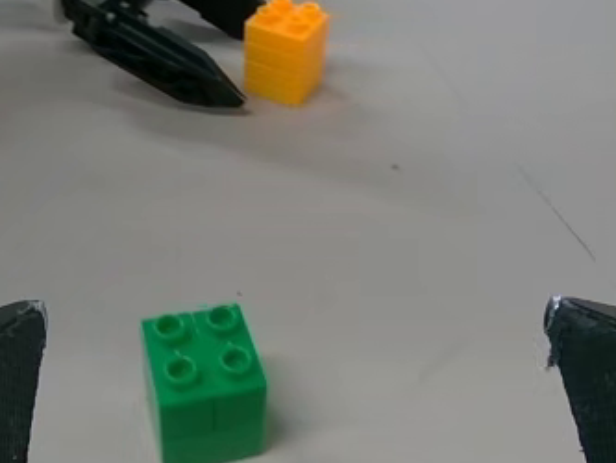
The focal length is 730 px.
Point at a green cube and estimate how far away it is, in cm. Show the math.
Location: (206, 376)
Edge pixels: (192, 313), (222, 462)
Apparent span = sqrt((222 - 192)^2 + (462 - 313)^2) = 152 px
Physical span: about 4.6 cm
Depth = focal length * physical span / apparent span = 730 * 4.6 / 152 = 22.1 cm
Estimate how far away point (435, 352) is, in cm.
26.0
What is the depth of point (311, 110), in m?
0.37
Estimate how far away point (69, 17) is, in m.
0.36
